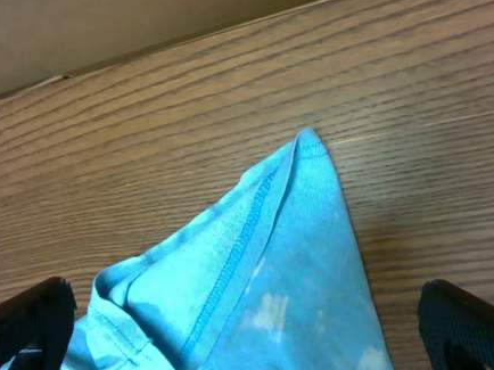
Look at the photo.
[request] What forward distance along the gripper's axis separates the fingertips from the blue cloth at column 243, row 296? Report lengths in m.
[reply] 0.08 meters or so.
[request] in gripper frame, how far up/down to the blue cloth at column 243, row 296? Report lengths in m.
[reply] You'd move 0.08 meters down.
